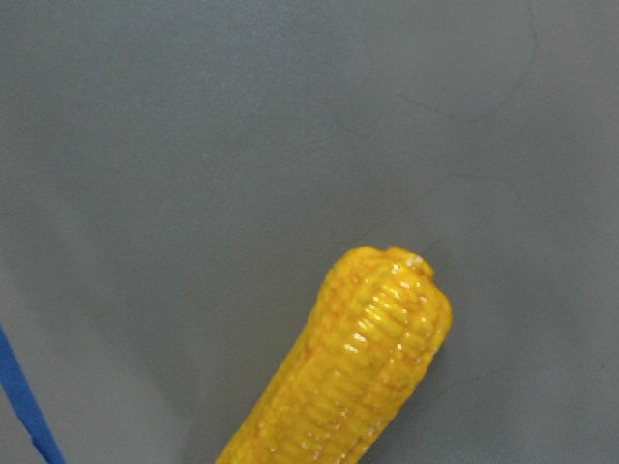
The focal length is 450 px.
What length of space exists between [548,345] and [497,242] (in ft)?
0.154

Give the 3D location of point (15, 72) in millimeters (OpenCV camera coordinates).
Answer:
(-112, -60, 169)

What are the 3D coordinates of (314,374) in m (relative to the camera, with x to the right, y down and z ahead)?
(0.002, 0.046, 0.143)

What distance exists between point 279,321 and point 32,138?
0.119 m

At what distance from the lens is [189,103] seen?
17.0cm

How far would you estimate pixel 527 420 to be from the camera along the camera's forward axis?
0.592 ft

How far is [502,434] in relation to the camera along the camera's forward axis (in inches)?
7.13

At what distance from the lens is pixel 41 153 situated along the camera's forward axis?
17.2 centimetres

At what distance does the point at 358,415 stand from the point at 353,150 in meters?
0.094

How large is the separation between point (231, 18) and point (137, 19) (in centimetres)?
3.5

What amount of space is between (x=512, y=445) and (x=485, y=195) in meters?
0.103

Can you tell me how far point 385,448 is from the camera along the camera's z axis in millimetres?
182

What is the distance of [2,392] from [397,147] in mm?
186

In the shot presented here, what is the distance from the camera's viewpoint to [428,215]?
17.3 cm

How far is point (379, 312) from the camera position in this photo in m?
0.139

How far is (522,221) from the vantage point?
0.569 ft

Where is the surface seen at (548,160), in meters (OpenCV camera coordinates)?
(0.092, -0.027, 0.171)

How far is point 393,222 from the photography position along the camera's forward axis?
17.3 centimetres
